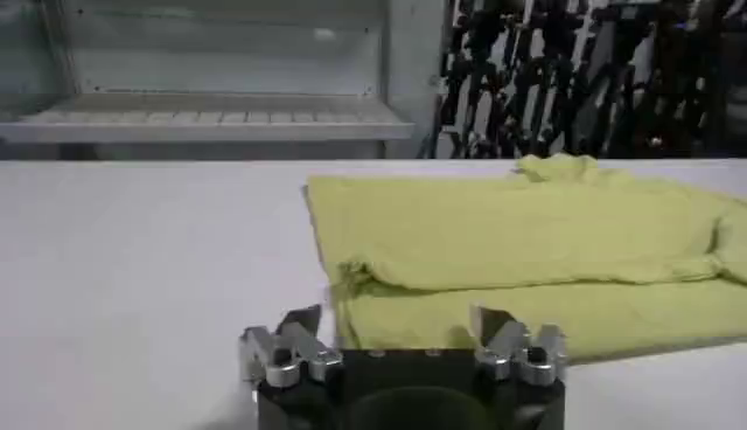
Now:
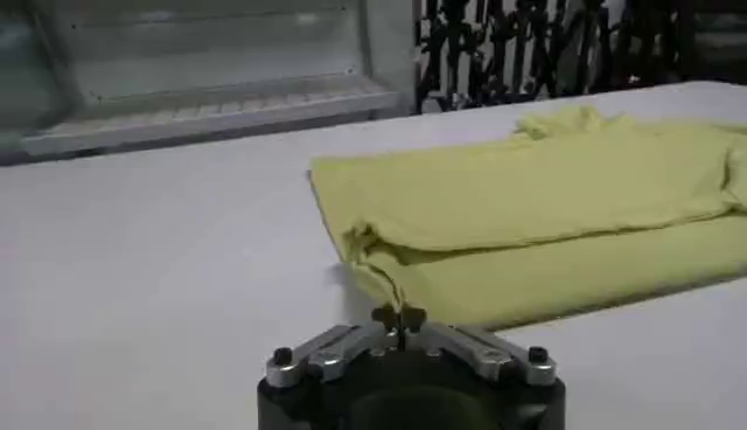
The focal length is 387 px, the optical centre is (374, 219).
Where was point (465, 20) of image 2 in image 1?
[490, 59]
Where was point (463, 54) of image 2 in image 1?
[486, 93]
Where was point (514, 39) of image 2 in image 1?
[537, 84]
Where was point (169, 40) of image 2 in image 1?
[180, 38]
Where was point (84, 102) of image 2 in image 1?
[79, 90]
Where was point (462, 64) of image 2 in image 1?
[483, 103]
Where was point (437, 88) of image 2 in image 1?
[452, 123]
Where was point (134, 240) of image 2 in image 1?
[71, 292]
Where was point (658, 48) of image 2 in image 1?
[681, 113]
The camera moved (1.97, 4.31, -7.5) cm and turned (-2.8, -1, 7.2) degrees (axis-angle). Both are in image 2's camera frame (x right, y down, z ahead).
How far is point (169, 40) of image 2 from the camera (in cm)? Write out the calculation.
In image 1: (180, 38)
Lens distortion: small
Corrected for the turn = (180, 38) rotated by (2.8, 1, -7.2) degrees = (162, 42)
Shift in x = 162 − 169 = -7 px, too small to triangulate
Estimated depth ≈ 116.4 cm
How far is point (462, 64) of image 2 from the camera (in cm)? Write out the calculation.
In image 1: (483, 103)
Lens distortion: small
Corrected for the turn = (483, 103) rotated by (2.8, 1, -7.2) degrees = (475, 68)
Shift in x = 475 − 462 = 13 px
Pixels from centre = 475 − 374 = 101 px
Depth = (focal length × move right − pixels from centre × move ahead) / shift = (387 × 1.97 − 101 × (-7.5)) / 13 = (762.39 − (-757.5)) / 13 = 1519.89 / 13 = 116.9 cm
